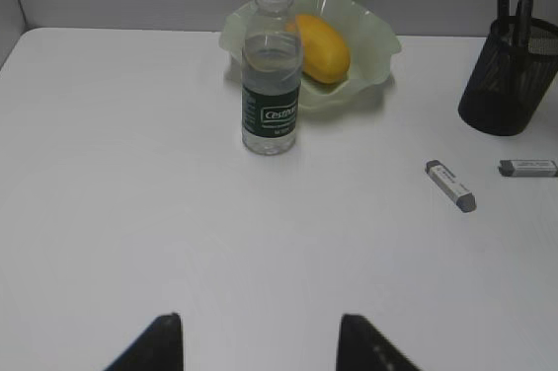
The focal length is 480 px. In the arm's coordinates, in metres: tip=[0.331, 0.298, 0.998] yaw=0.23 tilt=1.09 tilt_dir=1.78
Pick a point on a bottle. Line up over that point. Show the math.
Bottle: pixel (270, 95)
Going straight down, the gripper lands: below the picture
Offset right in the picture: about 0.024 m
Offset up in the picture: about 0.338 m
Picture right, in the arm's axes = (cos(yaw), sin(yaw)) = (cos(0.23), sin(0.23)) = (0.974, 0.228)
Picture up, in the arm's axes = (-sin(yaw), cos(yaw)) = (-0.228, 0.974)
Move = offset right * picture right + offset up * picture up = 0.024 * (0.974, 0.228) + 0.338 * (-0.228, 0.974) = (-0.054, 0.335) m
New position = tip + move = (0.331, 0.298) + (-0.054, 0.335) = (0.277, 0.633) m
Length of the move = sqrt((-0.054)^2 + 0.335^2) = 0.339 m
Already lined up (within 0.02 m)? 0.339 >= 0.02, so no
